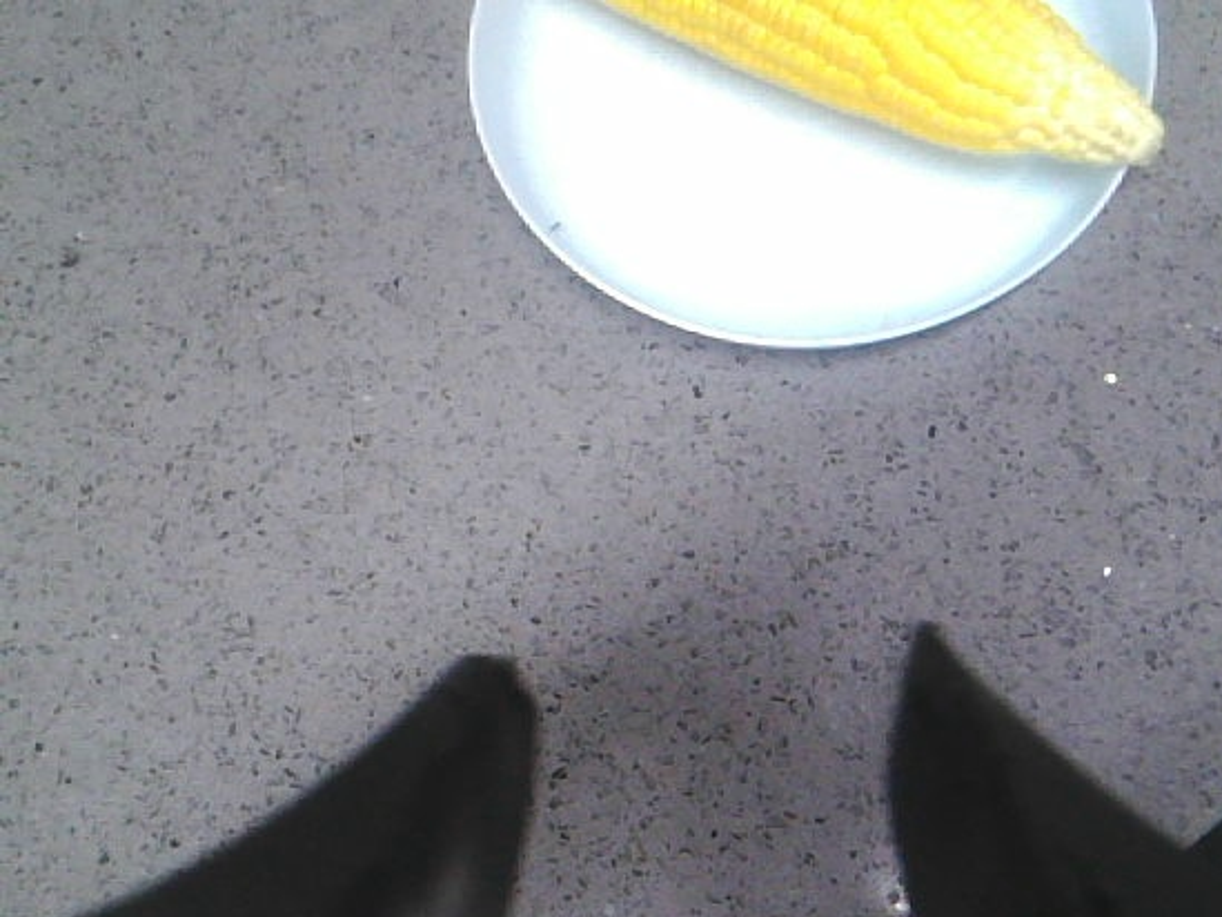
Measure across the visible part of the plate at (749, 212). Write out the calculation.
Real size ≈ 15.0 cm
Opposite edges: (474, 111), (1014, 285)
Size in pixels = √((1014 - 474)² + (285 - 111)²) = 567 px
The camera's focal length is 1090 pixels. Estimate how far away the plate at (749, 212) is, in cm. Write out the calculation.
Distance from the camera = focal length · real size / size in pixels = 1090 · 15.0 / 567 = 28.8 cm
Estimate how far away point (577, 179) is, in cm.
30.5
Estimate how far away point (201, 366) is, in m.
0.299
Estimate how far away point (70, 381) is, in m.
0.300
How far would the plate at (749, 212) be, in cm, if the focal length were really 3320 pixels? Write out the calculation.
Distance from the camera = focal length · real size / size in pixels = 3320 · 15.0 / 567 = 87.8 cm
